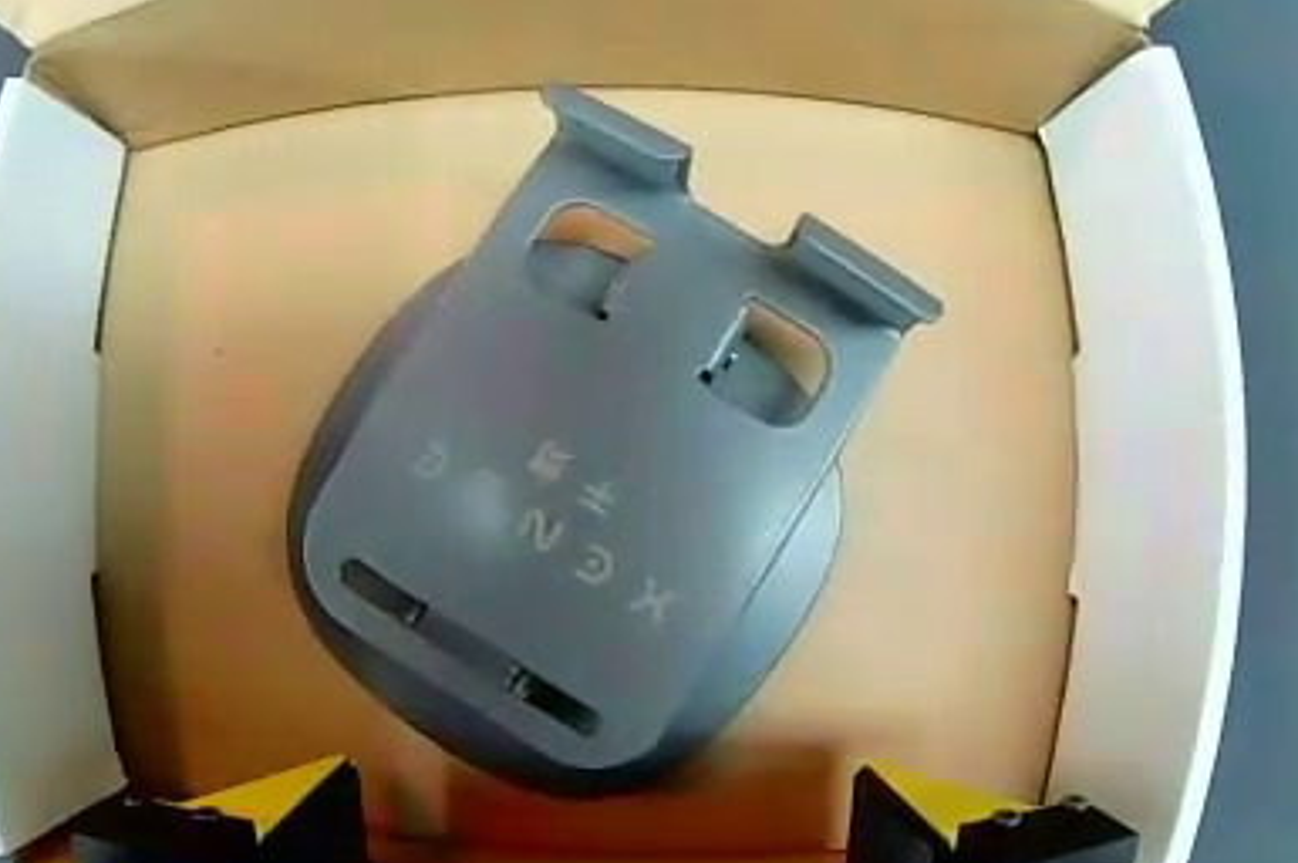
| the grey metal phone stand at (574, 520) observed depth | 0.091m |
| width of the grey metal phone stand at (574, 520) | 0.079m |
| the box at (25, 473) z distance from camera | 0.095m |
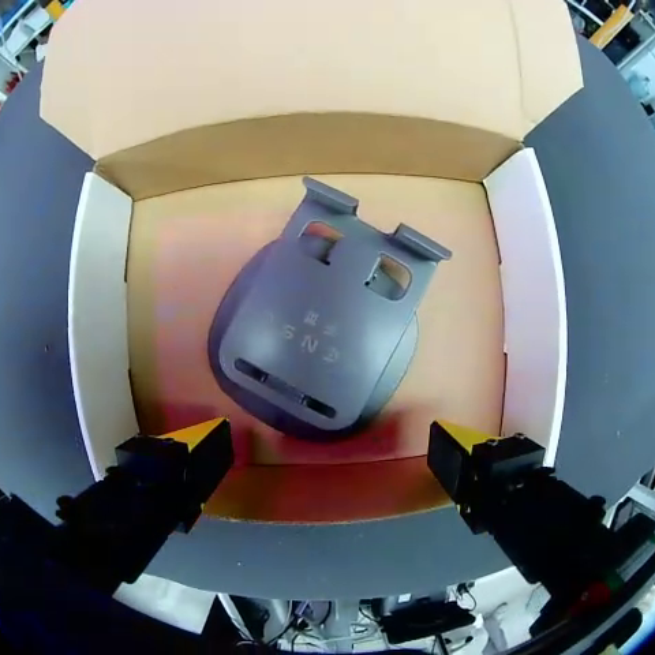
| the grey metal phone stand at (317, 335) observed depth | 0.100m |
